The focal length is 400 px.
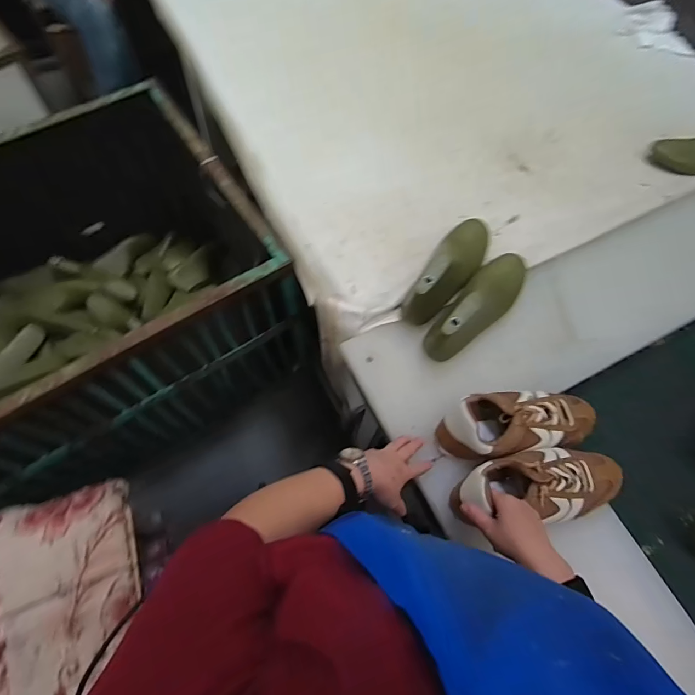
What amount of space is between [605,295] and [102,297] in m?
1.432

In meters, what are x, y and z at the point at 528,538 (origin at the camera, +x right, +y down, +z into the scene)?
(0.210, 0.221, 0.466)

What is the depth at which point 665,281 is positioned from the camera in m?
1.020

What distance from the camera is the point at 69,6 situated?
1478 mm

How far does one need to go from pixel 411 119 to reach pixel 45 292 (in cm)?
107.3

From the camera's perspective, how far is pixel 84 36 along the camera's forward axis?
152.0 cm

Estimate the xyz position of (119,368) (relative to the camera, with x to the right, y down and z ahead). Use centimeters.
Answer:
(-42.4, 3.9, 74.8)

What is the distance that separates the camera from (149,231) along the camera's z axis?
4.334 feet

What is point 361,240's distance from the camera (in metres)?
0.807

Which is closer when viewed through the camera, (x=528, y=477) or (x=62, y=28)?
(x=528, y=477)

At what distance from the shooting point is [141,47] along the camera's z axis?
61.17 inches

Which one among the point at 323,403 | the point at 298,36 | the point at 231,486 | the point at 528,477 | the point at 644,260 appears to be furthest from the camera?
the point at 298,36

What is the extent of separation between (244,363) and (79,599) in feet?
1.836

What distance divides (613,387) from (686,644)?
1.279 ft

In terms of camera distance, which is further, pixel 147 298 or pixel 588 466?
pixel 147 298

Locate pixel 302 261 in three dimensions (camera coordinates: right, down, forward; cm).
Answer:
(-8.8, -17.0, 79.7)

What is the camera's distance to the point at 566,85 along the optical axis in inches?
44.84

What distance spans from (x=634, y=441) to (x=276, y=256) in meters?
0.740

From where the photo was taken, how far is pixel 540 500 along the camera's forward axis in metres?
0.538

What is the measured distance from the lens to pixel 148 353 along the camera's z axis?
0.768m

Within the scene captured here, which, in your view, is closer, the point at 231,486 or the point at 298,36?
the point at 231,486

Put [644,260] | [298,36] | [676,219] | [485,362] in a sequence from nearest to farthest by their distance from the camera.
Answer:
[485,362], [676,219], [644,260], [298,36]

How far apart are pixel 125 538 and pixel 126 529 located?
0.015 meters
